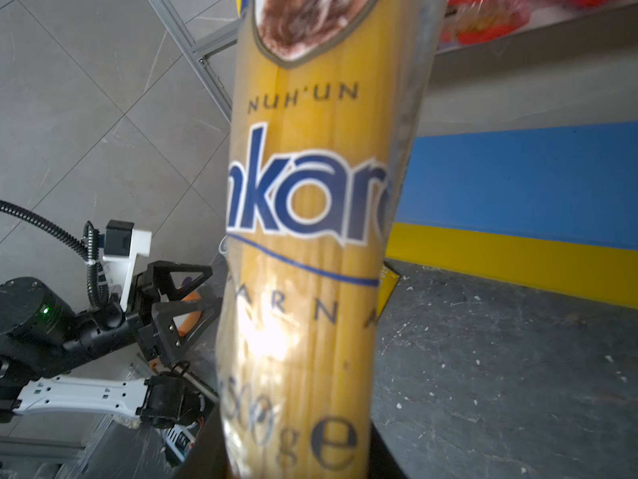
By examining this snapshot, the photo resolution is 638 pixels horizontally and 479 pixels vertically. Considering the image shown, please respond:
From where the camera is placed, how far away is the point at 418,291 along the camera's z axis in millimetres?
559

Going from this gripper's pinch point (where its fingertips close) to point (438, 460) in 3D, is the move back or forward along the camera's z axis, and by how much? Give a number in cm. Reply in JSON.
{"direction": "forward", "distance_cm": 32.0}

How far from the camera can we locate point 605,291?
1.484ft

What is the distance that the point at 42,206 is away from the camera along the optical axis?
1.770 feet

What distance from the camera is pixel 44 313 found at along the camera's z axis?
22.2cm

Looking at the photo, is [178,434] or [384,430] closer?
[384,430]

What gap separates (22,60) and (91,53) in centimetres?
13.7

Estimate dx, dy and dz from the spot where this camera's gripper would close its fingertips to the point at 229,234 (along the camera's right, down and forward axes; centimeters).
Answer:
(-1.0, -5.2, -2.9)

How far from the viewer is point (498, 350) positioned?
46.2 centimetres

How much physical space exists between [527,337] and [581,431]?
11.4 cm

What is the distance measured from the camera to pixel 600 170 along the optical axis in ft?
1.36

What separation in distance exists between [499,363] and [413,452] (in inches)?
7.24

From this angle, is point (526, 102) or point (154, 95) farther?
point (154, 95)

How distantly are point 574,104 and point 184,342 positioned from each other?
2.539 feet

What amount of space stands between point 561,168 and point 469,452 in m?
0.41

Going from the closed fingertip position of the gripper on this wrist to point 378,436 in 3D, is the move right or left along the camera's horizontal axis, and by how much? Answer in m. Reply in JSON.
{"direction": "right", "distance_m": 0.027}

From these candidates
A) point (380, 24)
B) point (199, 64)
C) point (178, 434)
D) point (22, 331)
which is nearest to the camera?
point (380, 24)

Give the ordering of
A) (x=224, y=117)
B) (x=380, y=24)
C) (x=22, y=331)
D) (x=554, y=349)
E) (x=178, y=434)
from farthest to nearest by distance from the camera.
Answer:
(x=224, y=117), (x=178, y=434), (x=554, y=349), (x=22, y=331), (x=380, y=24)

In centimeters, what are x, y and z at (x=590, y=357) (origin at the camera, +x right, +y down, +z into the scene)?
(37.5, 15.4, 42.5)

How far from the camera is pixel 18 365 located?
249 mm

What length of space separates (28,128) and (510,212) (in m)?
0.93

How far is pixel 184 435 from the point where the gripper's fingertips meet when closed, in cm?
65.6

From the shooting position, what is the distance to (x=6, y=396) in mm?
374

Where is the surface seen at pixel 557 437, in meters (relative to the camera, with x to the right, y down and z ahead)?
(0.308, 0.242, 0.391)

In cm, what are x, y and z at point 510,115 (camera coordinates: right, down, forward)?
(39.9, -24.6, 61.9)

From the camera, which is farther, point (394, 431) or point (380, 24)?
point (394, 431)

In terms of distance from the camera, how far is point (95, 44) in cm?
58.7
